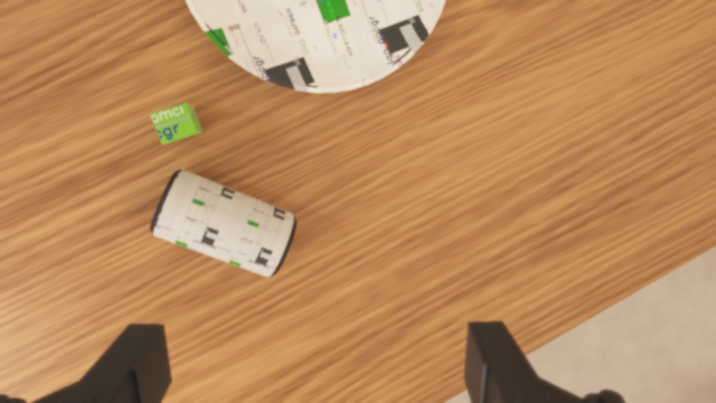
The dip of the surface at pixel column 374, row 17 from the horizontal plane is 0°.
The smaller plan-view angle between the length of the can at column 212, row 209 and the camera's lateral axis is 24°.
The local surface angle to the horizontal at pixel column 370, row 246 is 0°.
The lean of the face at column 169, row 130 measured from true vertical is 90°.
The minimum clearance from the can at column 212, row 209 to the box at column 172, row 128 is 2.6 centimeters.
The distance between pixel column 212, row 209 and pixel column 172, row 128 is 7.8 centimeters.
